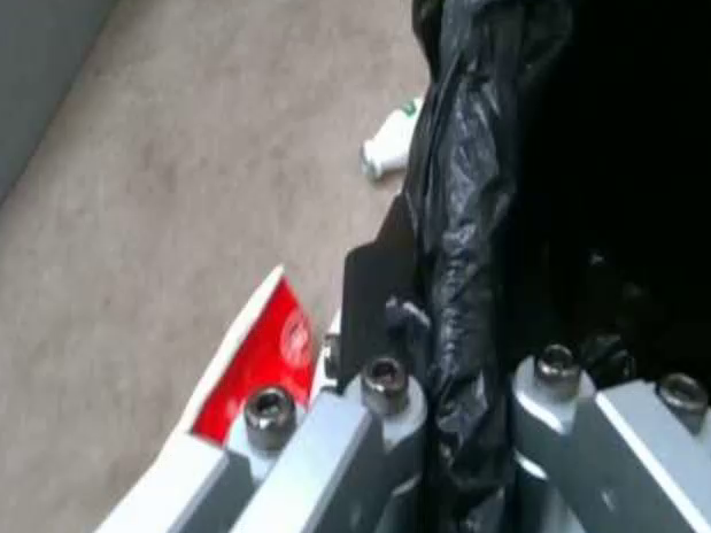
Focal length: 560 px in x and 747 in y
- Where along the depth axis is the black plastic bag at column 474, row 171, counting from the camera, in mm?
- 113 mm
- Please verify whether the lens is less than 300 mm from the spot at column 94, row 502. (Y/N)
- N
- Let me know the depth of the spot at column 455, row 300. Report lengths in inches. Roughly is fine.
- 4 in
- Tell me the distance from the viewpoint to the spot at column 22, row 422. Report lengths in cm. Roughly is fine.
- 53 cm
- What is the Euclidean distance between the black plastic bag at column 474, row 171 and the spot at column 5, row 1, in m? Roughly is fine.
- 0.77 m
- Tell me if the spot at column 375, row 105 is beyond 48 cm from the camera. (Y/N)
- Y
